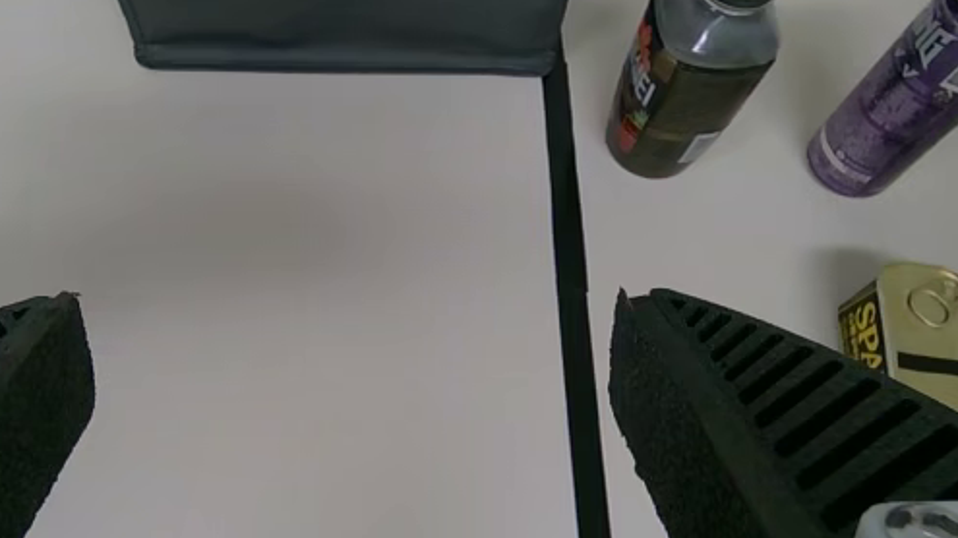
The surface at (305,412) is 0.0cm above the work surface.
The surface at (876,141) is 5.8cm above the work surface.
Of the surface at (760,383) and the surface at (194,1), the surface at (760,383) is higher.
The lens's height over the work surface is 43.7cm.
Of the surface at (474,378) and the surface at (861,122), the surface at (861,122) is higher.
